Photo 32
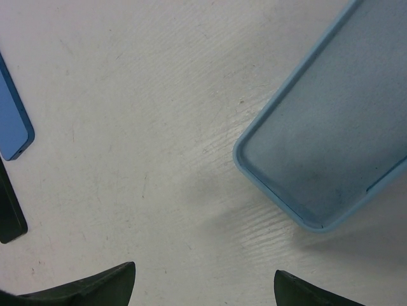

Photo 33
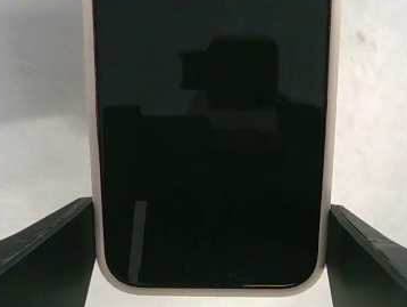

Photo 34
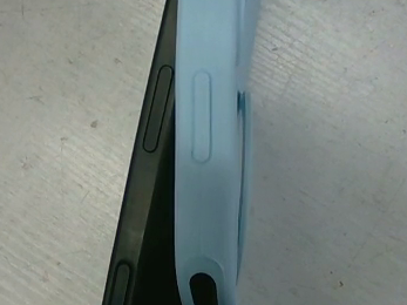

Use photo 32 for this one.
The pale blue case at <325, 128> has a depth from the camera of 5.4 inches.
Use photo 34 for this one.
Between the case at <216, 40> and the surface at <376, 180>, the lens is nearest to the case at <216, 40>.
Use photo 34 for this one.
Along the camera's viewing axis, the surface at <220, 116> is 3.3 inches out.
